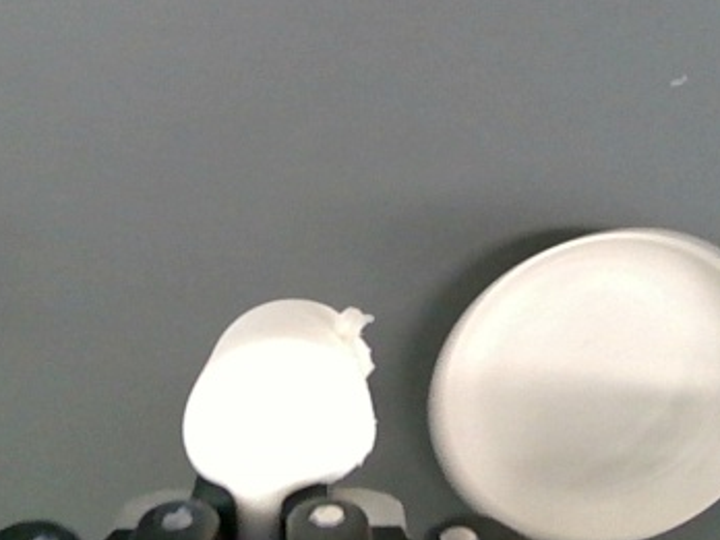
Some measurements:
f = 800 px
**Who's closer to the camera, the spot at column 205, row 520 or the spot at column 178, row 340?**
spot at column 205, row 520

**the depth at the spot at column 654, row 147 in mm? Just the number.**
445

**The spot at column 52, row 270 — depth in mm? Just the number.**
446

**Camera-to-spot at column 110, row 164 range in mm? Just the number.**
427

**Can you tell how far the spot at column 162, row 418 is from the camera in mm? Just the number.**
483

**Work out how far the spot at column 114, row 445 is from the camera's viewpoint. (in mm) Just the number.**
487

